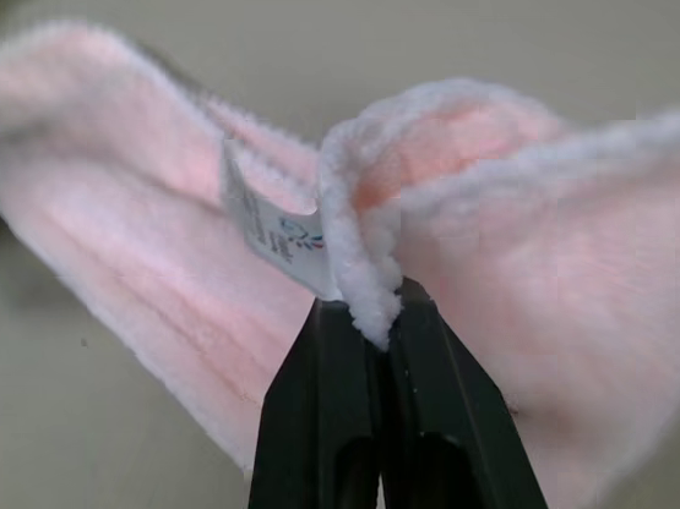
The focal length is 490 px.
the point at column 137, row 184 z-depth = 23 centimetres
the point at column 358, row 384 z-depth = 6 centimetres
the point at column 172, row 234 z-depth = 21 centimetres
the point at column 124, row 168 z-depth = 24 centimetres
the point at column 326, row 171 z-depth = 8 centimetres
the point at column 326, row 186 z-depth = 8 centimetres
